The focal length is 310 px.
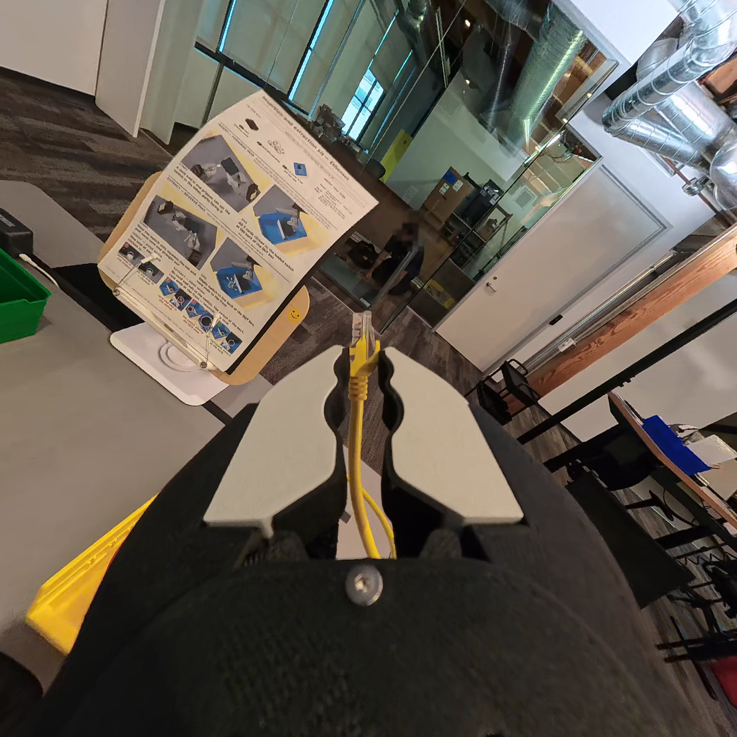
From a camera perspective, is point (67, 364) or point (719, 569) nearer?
point (67, 364)

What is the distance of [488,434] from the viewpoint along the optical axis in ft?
0.276

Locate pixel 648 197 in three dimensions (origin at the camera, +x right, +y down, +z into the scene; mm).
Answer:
(2736, -1667, 3021)

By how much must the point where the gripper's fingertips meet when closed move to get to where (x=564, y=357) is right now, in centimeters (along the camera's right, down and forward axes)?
(168.1, -8.7, 251.0)

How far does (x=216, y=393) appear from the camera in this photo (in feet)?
2.249

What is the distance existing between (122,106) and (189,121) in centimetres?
95.9

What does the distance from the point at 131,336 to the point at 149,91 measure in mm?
3525

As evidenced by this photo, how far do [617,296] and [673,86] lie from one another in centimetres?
247.3

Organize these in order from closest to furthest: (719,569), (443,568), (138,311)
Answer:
1. (443,568)
2. (138,311)
3. (719,569)

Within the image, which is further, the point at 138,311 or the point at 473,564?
the point at 138,311

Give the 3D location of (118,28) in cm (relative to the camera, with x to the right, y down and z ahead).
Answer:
(-192.9, -261.5, 238.2)

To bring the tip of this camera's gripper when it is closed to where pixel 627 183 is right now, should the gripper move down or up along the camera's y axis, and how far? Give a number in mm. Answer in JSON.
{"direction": "up", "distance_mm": 1796}

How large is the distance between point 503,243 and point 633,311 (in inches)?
72.38

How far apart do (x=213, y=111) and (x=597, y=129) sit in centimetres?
410.4

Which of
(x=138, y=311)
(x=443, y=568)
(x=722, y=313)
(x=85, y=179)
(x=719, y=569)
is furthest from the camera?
(x=719, y=569)

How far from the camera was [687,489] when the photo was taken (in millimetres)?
1840

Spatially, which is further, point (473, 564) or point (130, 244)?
point (130, 244)

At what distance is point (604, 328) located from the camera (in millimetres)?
2469

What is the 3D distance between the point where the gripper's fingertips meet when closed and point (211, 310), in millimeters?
497

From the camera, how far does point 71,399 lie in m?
0.515

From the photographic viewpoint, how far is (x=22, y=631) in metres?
0.346

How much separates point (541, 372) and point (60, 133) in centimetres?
407.5

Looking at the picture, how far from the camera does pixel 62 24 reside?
2.214 metres

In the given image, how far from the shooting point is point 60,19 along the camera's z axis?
86.09 inches

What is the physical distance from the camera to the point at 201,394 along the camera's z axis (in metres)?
0.663

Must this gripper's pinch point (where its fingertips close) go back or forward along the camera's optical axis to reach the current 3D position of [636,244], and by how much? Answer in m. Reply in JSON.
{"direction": "forward", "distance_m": 3.104}

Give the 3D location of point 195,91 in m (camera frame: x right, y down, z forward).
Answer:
(-1.847, -2.951, 3.295)
